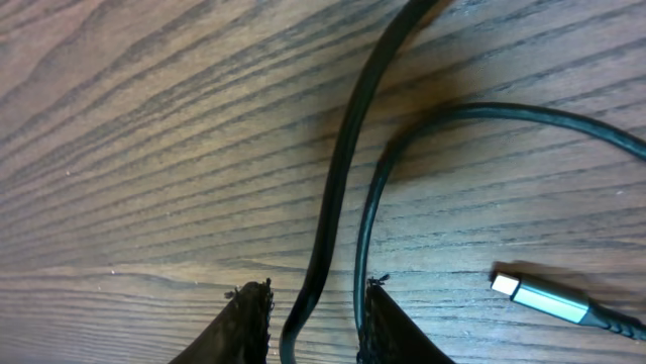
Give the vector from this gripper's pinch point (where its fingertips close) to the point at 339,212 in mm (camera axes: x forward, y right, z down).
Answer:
(31, 8, -22)

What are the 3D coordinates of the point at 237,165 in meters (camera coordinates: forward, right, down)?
(0.137, -0.034, -0.006)

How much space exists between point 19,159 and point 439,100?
21.0cm

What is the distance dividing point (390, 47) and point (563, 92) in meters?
0.05

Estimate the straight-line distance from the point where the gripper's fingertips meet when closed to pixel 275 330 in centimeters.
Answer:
8.1

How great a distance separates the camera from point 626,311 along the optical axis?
113 millimetres

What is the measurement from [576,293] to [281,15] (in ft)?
0.46

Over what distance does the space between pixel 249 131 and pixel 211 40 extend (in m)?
0.04

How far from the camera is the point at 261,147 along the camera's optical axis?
0.13 meters

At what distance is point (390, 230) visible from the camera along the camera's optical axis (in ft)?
0.42

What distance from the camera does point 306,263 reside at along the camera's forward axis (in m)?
0.14

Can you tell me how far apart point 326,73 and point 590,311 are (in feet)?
0.40

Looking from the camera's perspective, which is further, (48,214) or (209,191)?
(48,214)

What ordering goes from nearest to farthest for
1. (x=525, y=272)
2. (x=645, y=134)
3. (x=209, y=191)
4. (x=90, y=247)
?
(x=645, y=134) < (x=525, y=272) < (x=209, y=191) < (x=90, y=247)

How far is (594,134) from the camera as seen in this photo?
0.10 m

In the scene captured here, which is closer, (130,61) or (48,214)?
(130,61)

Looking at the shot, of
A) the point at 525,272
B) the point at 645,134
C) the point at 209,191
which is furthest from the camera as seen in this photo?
the point at 209,191

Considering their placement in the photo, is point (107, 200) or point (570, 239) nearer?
point (570, 239)

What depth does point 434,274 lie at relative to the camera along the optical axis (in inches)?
5.04

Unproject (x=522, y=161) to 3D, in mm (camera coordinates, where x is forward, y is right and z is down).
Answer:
(106, 66, -6)

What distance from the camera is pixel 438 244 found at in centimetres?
12.4

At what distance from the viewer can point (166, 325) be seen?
7.24 inches

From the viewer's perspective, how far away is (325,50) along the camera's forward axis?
0.11m

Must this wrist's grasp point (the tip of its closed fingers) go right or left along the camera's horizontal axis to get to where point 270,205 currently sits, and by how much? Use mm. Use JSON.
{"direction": "left", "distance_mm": 21}

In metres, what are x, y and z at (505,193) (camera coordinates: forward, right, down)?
(0.111, 0.063, 0.005)

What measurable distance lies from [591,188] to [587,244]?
2.0cm

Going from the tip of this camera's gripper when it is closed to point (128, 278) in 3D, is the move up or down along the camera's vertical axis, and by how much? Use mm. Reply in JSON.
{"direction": "down", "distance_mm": 19}
